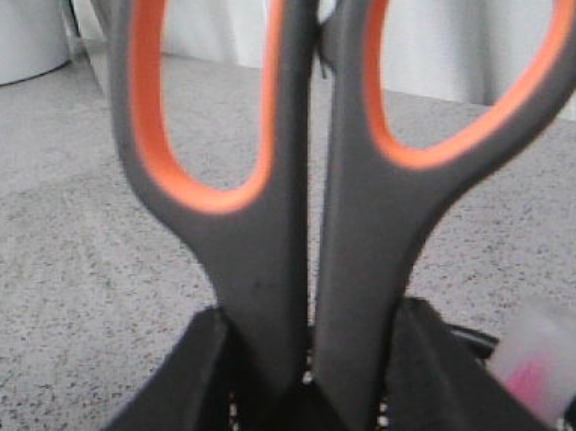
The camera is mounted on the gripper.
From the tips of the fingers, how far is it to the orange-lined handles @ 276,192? Straight-line range from the fingertips to the orange-lined handles @ 276,192: 3.5 cm.
